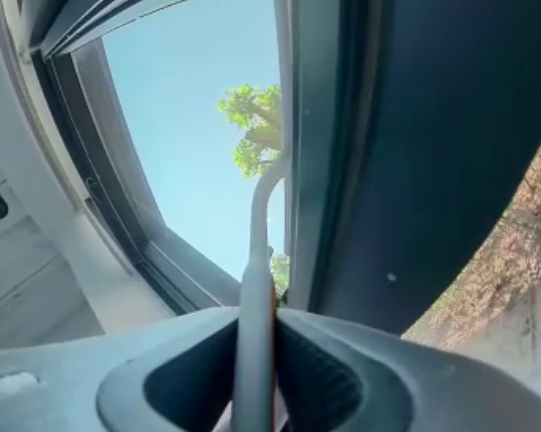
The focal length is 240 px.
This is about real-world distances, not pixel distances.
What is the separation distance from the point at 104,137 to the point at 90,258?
60.4 centimetres

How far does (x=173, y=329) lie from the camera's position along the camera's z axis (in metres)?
0.077

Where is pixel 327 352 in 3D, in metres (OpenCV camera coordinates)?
(0.018, 0.043, 0.069)

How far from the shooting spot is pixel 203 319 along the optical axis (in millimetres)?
88

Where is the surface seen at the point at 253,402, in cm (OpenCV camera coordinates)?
(-0.5, 6.6, 7.3)

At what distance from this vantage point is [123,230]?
2.453 ft

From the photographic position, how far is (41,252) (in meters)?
1.283

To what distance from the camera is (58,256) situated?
1.407 m

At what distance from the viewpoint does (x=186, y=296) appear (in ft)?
2.411

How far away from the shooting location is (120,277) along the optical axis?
2.784 ft

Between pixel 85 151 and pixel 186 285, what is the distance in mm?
517

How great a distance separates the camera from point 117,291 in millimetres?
805

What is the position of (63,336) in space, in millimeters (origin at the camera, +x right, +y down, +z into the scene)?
(-1804, 1116, 1587)

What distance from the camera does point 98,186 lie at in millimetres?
617
